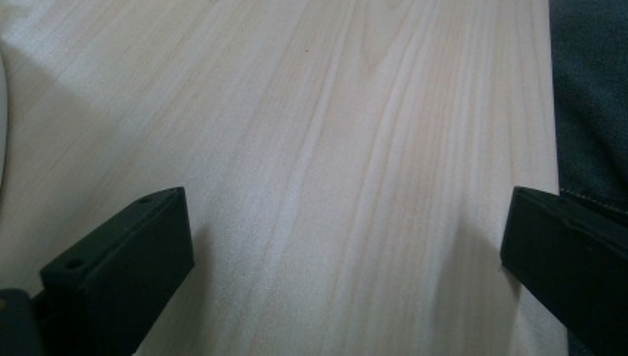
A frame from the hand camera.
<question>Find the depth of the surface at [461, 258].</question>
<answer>0.101 metres.</answer>
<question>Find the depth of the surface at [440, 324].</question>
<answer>0.092 metres.</answer>
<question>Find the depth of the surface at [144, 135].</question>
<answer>0.118 metres.</answer>
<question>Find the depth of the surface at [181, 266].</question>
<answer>0.083 metres.</answer>
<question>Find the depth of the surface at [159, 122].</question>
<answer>0.121 metres.</answer>
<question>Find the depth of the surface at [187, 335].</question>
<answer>0.089 metres.</answer>
